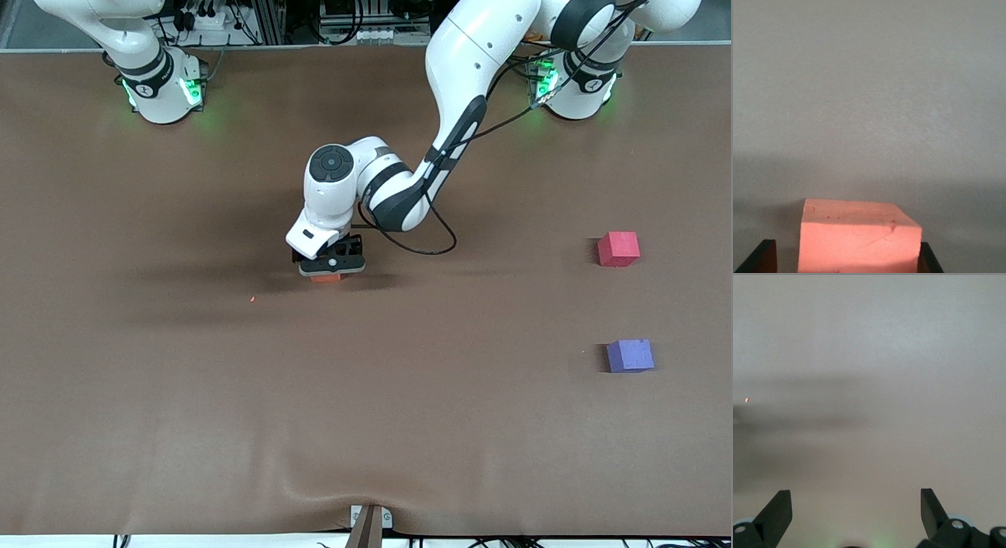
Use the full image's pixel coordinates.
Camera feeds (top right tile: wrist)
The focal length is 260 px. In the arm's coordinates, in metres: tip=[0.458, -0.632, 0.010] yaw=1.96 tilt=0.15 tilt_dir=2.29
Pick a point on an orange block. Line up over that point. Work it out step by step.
Orange block: at (856, 254)
Going straight down, the gripper lands at: (846, 258)
Error right in the picture: about 0.003 m
Error up in the picture: about 0.019 m
Picture right, in the arm's axes = (cos(yaw), sin(yaw)) = (cos(1.96), sin(1.96)) = (-0.379, 0.925)
Picture up, in the arm's axes = (-sin(yaw), cos(yaw)) = (-0.925, -0.379)
Move = error right * picture right + error up * picture up = 0.003 * (-0.379, 0.925) + 0.019 * (-0.925, -0.379) = (-0.019, -0.004) m
New position = tip + move = (0.458, -0.632) + (-0.019, -0.004) = (0.439, -0.636) m
Distance to move = sqrt((-0.019)^2 + (-0.004)^2) = 0.019 m
Lined up already (within 0.02 m)? 0.019 < 0.02, so yes
